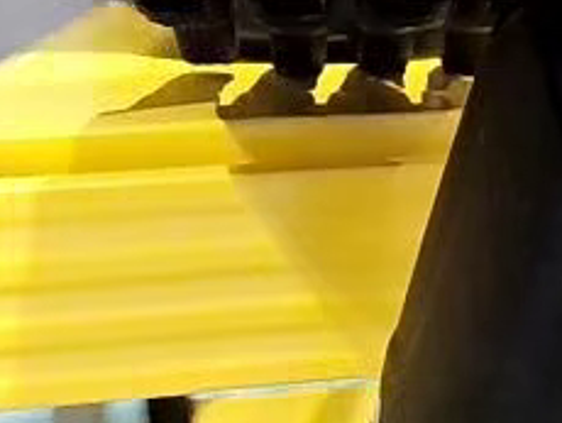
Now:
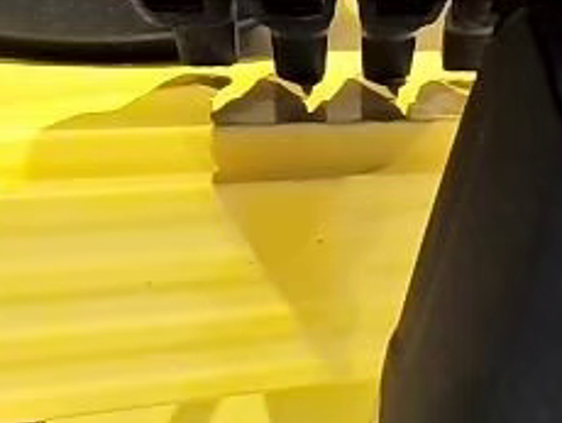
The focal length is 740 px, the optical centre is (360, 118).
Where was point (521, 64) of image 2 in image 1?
on the gripper
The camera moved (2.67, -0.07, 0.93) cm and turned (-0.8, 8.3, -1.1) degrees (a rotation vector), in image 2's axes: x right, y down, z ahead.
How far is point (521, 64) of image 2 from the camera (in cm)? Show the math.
Match in image 1: it moves with the camera, so can't triangulate
Estimated depth ≈ 6.7 cm
